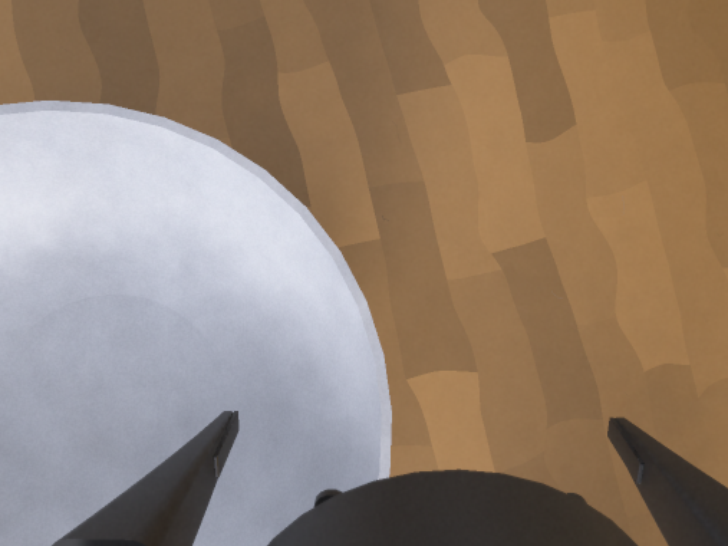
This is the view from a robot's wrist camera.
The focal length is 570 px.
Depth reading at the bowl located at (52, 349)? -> ~20.8 cm
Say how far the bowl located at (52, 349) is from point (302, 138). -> ~11.8 cm
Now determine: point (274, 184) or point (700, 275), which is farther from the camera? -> point (700, 275)
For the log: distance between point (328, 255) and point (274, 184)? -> ~2.6 cm
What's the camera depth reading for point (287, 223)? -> ~17.7 cm
